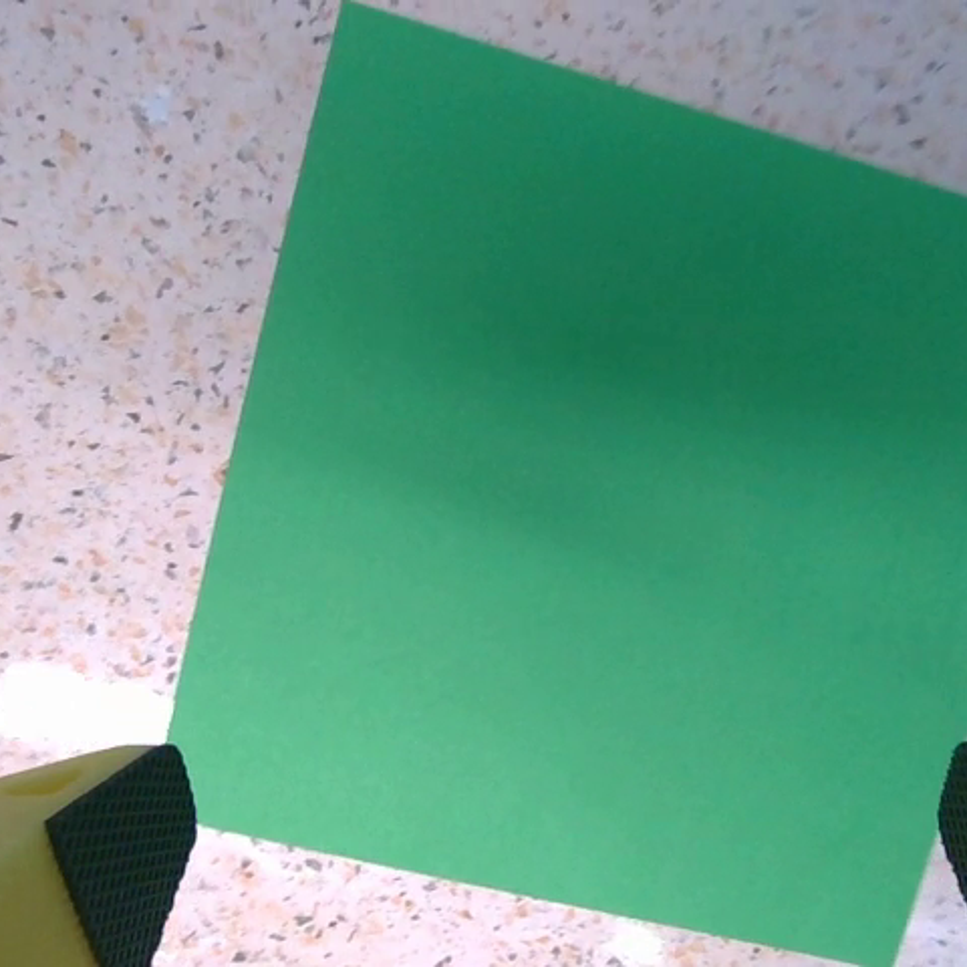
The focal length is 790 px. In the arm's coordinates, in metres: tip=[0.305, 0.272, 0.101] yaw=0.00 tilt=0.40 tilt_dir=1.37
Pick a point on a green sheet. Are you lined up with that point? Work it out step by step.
Green sheet: pixel (653, 565)
Spot straight below the gripper: (532, 611)
Gap right in the picture ≈ 0.028 m
Gap up in the picture ≈ 0.010 m
Picture right, in the arm's axes = (cos(yaw), sin(yaw)) = (cos(0.00), sin(0.00)) = (1.000, 0.000)
Picture up, in the arm's axes = (-sin(yaw), cos(yaw)) = (0.000, 1.000)
Move = gap right × picture right + gap up × picture up = 0.028 × (1.000, 0.000) + 0.010 × (0.000, 1.000) = (0.028, 0.010) m
Goal = tip + move = (0.305, 0.272) + (0.028, 0.010) = (0.333, 0.282) m
Length of the move = √(0.028² + 0.010²) = 0.030 m
Lined up (within 0.02 m)? 0.030 ≥ 0.02, so no
